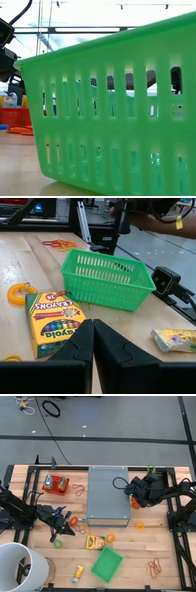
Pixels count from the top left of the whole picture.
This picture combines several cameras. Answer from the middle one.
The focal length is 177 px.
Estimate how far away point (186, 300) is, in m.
0.328
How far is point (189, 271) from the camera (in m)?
2.682
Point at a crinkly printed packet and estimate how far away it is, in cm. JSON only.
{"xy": [187, 341], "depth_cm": 24.0}
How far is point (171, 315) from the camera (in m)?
0.319
